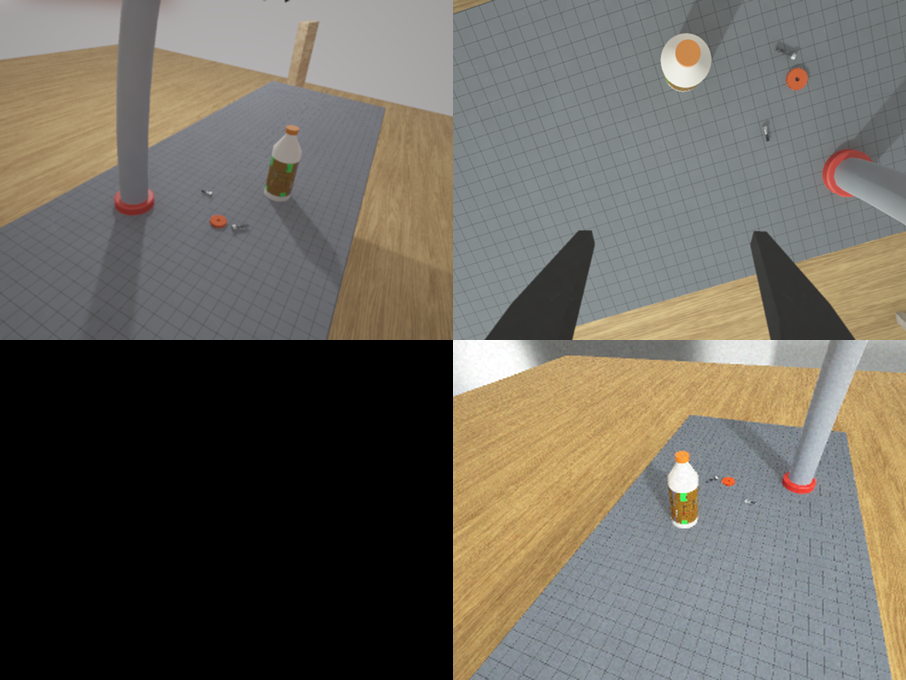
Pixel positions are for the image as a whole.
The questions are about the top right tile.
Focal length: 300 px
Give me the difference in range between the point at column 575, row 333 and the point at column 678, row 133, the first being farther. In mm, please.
945 mm
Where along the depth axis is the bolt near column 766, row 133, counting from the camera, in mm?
562 mm
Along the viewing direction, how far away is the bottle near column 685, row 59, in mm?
359 mm
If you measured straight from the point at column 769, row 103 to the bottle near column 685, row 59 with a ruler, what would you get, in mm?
256 mm
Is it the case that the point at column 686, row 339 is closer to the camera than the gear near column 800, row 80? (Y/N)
N
